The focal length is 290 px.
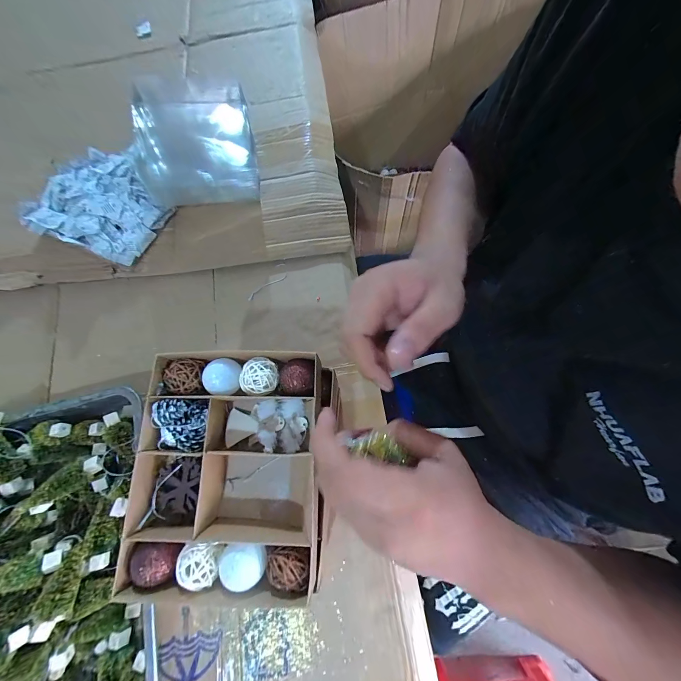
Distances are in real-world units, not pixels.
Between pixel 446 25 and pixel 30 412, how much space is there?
4.455 feet

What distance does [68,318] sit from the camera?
0.47 metres

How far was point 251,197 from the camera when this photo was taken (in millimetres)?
499

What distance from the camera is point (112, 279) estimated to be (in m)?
0.48

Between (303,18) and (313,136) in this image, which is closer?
(313,136)

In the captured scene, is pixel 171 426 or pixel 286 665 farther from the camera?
pixel 286 665

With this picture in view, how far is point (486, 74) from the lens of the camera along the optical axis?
3.302 ft

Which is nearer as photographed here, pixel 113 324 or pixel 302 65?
pixel 113 324

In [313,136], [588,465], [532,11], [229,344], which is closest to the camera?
[588,465]

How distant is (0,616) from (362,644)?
1.280 ft

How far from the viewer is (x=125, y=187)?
0.49m

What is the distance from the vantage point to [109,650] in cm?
33.4

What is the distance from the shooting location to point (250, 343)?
0.46 m

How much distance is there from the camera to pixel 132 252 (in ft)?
1.56

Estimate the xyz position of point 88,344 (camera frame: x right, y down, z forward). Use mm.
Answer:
(-409, 6, 473)

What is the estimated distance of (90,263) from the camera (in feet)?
1.54

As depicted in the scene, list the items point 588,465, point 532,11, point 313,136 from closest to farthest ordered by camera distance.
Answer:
point 588,465 < point 313,136 < point 532,11

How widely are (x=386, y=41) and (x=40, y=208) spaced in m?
1.02

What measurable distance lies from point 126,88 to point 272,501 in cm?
95.6

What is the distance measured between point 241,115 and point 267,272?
317 millimetres

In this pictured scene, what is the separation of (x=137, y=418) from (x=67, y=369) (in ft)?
0.60

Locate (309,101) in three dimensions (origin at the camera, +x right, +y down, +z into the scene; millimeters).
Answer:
(-63, -487, 595)

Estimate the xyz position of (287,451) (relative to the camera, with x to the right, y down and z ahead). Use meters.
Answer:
(-0.053, 0.109, 0.288)
